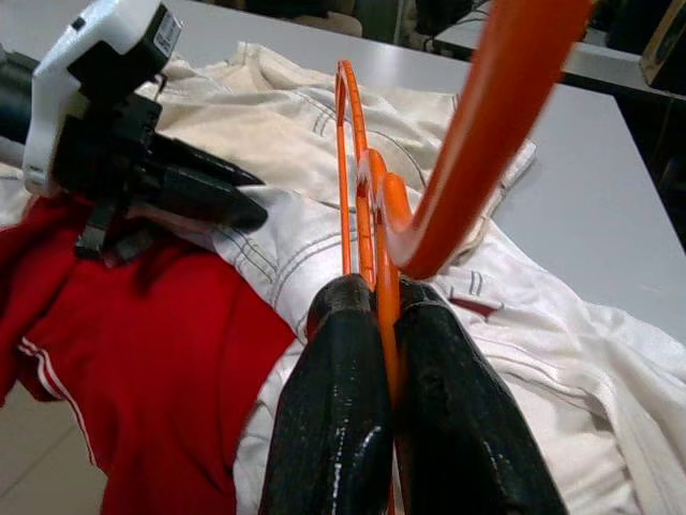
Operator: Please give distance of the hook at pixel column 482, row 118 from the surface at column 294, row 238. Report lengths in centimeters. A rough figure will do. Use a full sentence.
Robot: The surface at column 294, row 238 lies at a distance from the hook at pixel column 482, row 118 of about 20 cm.
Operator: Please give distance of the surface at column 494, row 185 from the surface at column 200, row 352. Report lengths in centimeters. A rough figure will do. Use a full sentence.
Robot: The surface at column 200, row 352 lies at a distance from the surface at column 494, row 185 of about 23 cm.
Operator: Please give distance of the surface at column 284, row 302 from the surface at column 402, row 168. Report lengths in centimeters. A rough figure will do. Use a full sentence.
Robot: The surface at column 402, row 168 lies at a distance from the surface at column 284, row 302 of about 19 cm.
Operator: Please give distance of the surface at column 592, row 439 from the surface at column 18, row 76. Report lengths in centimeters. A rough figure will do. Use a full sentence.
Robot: The surface at column 18, row 76 lies at a distance from the surface at column 592, row 439 of about 33 cm.
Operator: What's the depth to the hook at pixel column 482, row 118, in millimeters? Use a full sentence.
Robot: The estimated depth of the hook at pixel column 482, row 118 from the camera is 42 mm.
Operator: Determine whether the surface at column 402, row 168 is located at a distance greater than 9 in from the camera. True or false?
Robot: True
